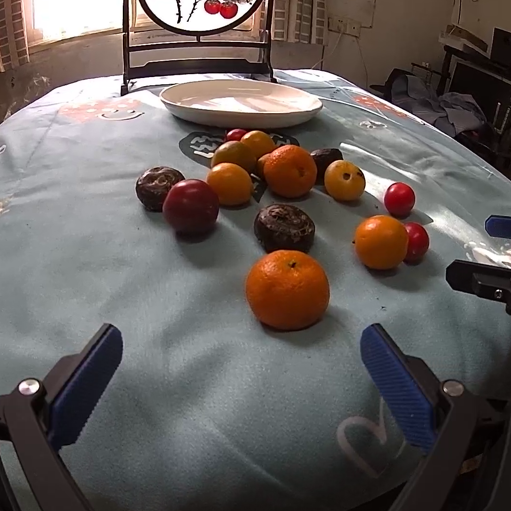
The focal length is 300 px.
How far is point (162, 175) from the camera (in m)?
0.24
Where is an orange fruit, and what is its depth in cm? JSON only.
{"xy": [287, 286], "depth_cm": 13.9}
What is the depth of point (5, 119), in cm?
82.4
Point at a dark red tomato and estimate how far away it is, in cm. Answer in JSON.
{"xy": [190, 205], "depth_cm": 19.4}
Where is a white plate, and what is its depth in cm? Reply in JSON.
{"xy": [233, 97], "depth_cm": 50.9}
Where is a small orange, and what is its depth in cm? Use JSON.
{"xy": [289, 166], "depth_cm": 23.5}
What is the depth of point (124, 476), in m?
0.08
